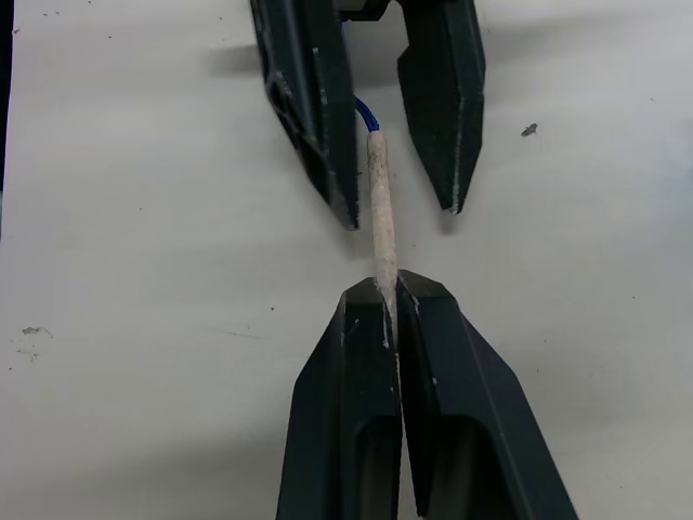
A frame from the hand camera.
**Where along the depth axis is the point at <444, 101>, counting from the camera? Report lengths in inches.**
4.3 inches

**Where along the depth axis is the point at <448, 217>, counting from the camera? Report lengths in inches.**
4.9 inches

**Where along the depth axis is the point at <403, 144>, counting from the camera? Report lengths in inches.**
5.3 inches

